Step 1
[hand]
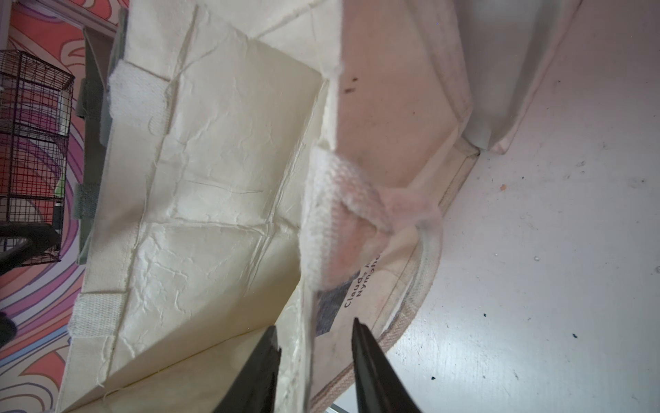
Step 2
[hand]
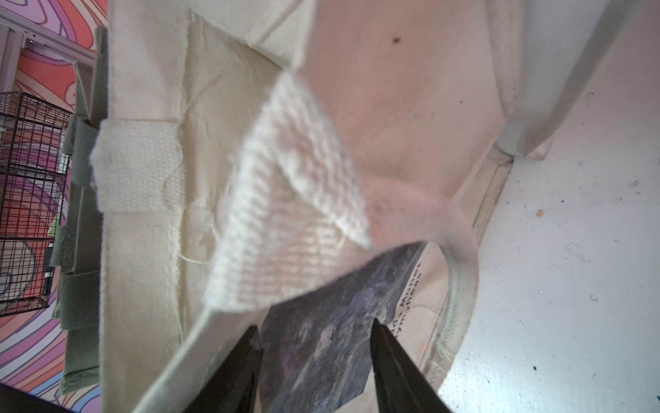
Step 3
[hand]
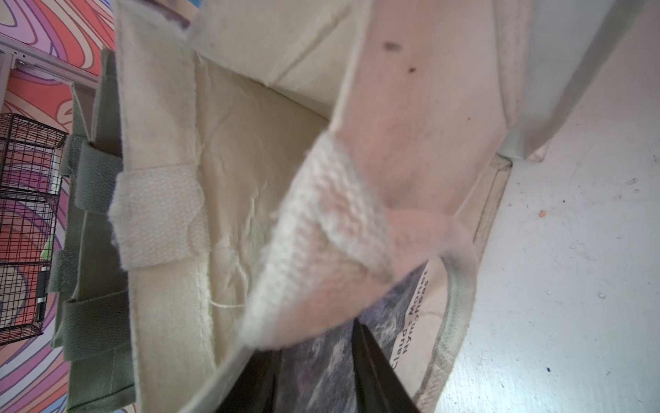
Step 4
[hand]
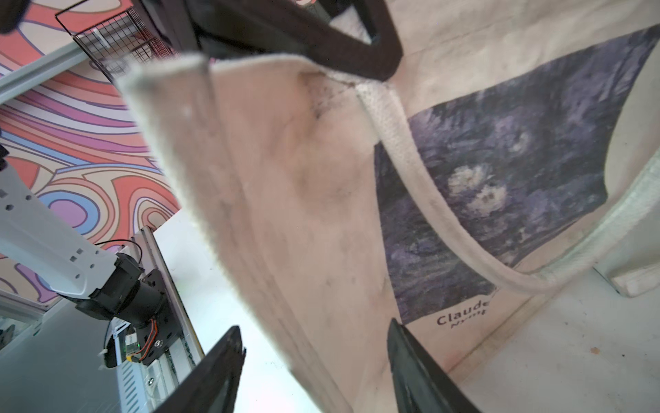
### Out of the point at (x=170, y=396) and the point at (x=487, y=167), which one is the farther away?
point at (x=487, y=167)

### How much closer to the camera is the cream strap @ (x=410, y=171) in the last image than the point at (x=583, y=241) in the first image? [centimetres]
11.7

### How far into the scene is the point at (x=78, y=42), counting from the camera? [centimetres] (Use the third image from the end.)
57.0

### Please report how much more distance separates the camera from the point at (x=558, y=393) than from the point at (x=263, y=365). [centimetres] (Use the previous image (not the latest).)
14.7

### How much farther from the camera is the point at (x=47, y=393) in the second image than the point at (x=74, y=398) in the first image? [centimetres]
32.1

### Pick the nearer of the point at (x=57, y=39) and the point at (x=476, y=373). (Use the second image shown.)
point at (x=476, y=373)

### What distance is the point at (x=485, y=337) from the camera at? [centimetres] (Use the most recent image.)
26.1

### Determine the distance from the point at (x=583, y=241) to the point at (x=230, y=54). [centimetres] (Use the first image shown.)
36.1

